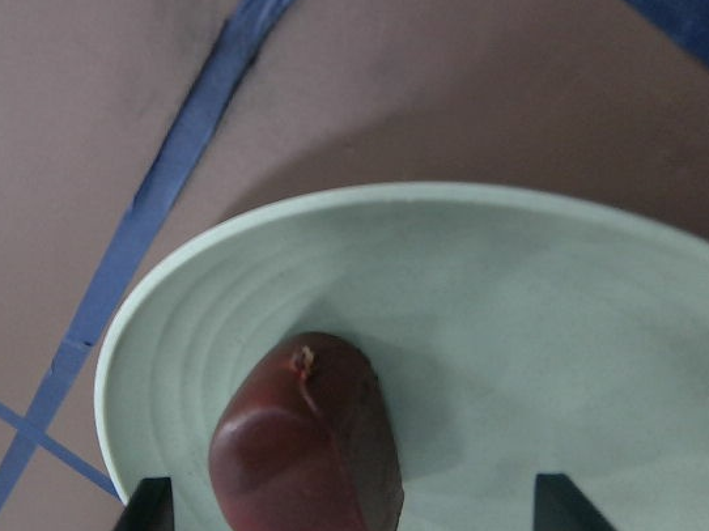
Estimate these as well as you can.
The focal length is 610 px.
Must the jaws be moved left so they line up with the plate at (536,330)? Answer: no
